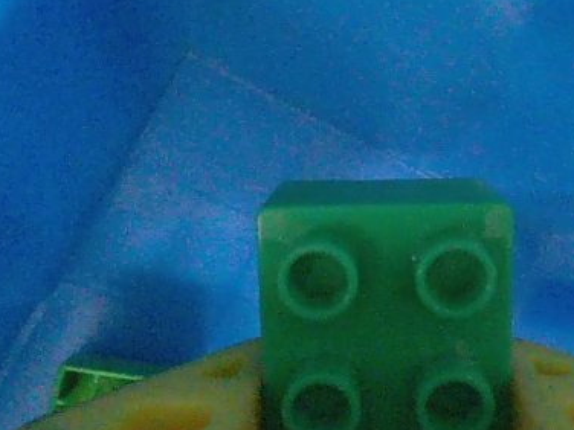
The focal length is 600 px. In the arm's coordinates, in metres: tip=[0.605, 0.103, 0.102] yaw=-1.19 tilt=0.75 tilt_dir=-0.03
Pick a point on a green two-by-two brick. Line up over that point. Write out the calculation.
Green two-by-two brick: pixel (383, 333)
Going straight down, the gripper lands at: (386, 369)
Error right in the picture ≈ -0.007 m
Error up in the picture ≈ 0.007 m
Picture right, in the arm's axes = (cos(yaw), sin(yaw)) = (cos(-1.19), sin(-1.19)) = (0.372, -0.928)
Picture up, in the arm's axes = (-sin(yaw), cos(yaw)) = (0.928, 0.372)
Move = error right · picture right + error up · picture up = -0.007 · (0.372, -0.928) + 0.007 · (0.928, 0.372) = (0.004, 0.009) m
Target = tip + move = (0.605, 0.103) + (0.004, 0.009) = (0.609, 0.112) m
Length of the move = √(0.004² + 0.009²) = 0.010 m
Lined up before the move (within 0.02 m)? 0.010 < 0.02, so yes
